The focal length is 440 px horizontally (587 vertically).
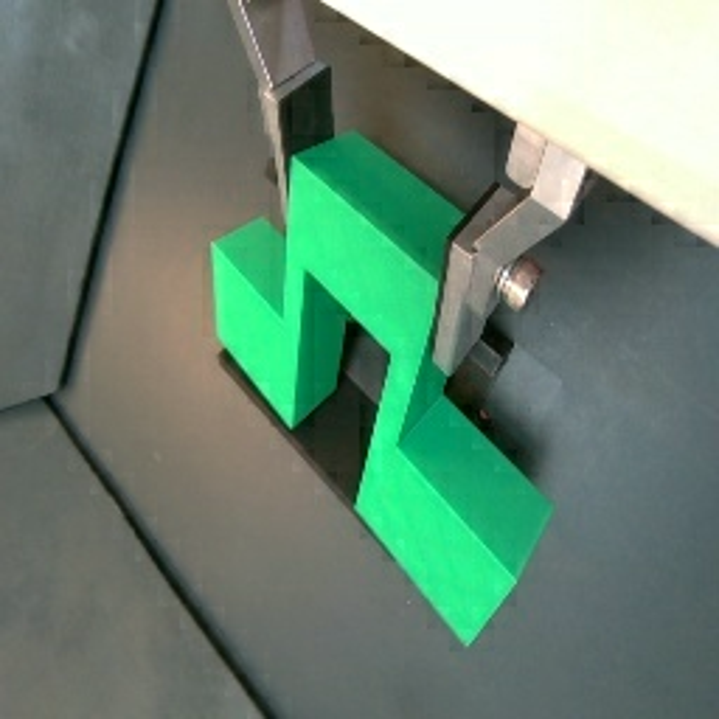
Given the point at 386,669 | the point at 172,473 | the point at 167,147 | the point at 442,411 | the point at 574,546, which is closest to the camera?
the point at 442,411

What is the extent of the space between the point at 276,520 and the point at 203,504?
0.060 metres

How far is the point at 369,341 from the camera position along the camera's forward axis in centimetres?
22.7

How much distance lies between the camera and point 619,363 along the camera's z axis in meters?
0.187

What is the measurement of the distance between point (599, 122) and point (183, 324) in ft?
0.895

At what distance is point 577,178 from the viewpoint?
85 mm

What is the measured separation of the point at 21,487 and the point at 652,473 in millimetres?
407

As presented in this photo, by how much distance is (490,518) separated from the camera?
15.2 cm

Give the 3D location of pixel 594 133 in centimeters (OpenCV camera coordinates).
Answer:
(3.6, -2.5, 6.4)

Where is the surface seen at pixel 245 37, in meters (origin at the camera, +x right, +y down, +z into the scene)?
(-0.032, -0.072, 0.130)

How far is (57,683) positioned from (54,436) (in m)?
0.137

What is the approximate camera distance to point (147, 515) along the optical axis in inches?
12.72

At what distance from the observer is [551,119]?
0.067 meters

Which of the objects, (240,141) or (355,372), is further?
(240,141)

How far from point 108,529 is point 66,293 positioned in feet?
0.442

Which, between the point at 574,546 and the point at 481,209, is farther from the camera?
the point at 574,546

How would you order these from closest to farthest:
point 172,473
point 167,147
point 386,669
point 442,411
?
1. point 442,411
2. point 386,669
3. point 167,147
4. point 172,473

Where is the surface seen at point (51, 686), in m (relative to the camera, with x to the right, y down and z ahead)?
(-0.193, 0.158, 0.279)

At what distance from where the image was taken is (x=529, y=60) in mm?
67

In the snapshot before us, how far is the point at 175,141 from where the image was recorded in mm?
282

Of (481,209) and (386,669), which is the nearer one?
(481,209)

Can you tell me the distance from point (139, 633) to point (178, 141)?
248 mm

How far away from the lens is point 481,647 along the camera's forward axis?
22.3cm
